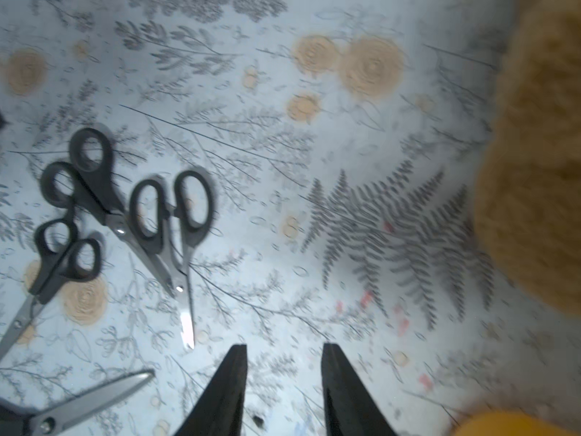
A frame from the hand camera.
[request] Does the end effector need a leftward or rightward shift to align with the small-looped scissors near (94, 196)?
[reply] Left.
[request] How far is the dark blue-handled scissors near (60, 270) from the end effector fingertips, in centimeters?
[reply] 18.8 cm.
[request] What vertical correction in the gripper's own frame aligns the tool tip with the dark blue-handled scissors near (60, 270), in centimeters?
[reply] 2.6 cm down.
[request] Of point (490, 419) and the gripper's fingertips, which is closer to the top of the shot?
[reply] The gripper's fingertips.
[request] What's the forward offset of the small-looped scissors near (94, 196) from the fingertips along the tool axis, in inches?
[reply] 4.3 in.
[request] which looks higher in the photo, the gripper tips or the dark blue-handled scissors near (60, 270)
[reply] The dark blue-handled scissors near (60, 270).
